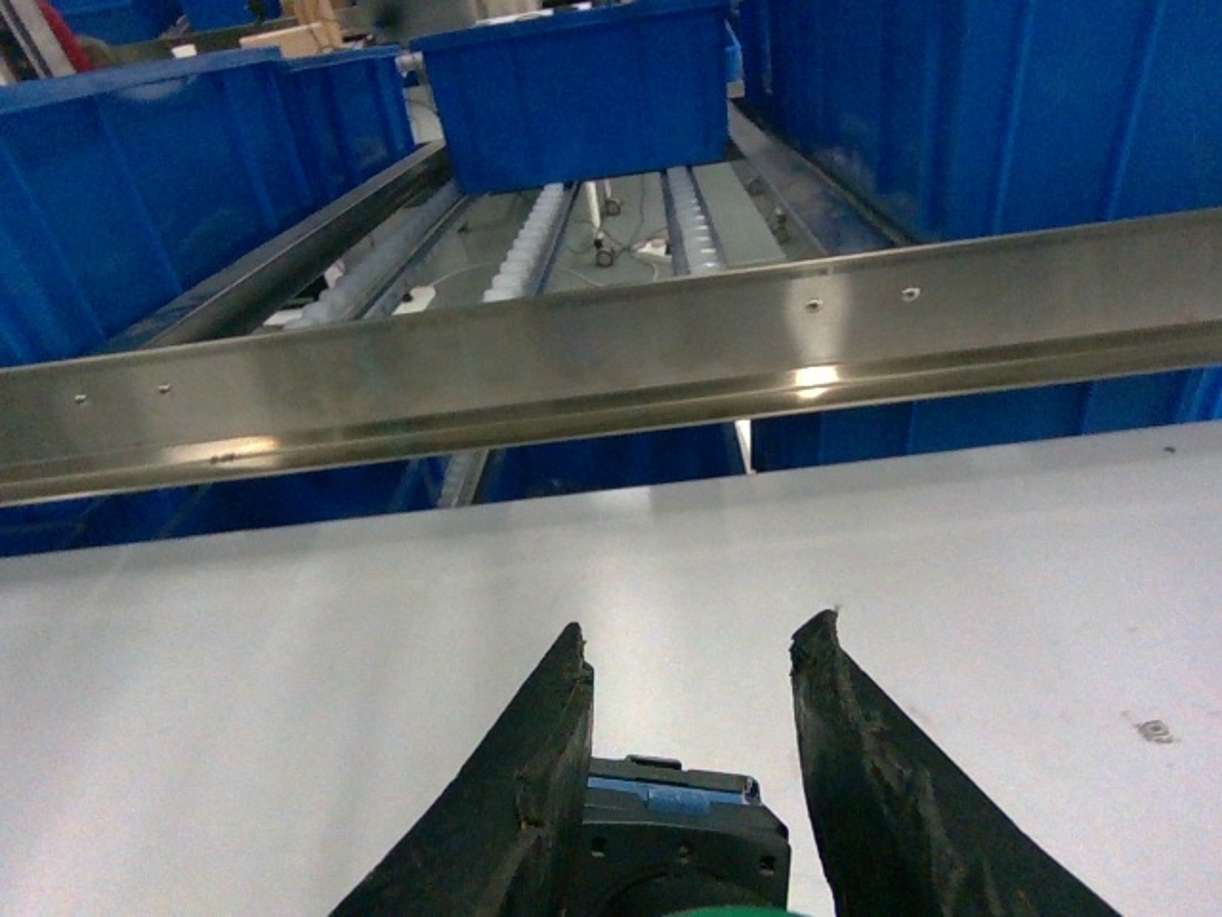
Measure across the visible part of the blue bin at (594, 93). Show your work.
Physical size ≈ 31.9 cm
Edges: (441, 116), (724, 74)
Apparent size = √((724 − 441)² + (116 − 74)²) = 286 px
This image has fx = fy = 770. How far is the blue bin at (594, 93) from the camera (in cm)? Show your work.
Distance from the camera = focal length × physical size ÷ apparent size = 770 × 31.9 ÷ 286 = 85.9 cm
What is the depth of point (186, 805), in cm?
42.7
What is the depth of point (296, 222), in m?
0.803
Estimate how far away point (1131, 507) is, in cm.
49.7
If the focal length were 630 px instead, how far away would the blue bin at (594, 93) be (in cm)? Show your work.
Distance from the camera = focal length × physical size ÷ apparent size = 630 × 31.9 ÷ 286 = 70.3 cm
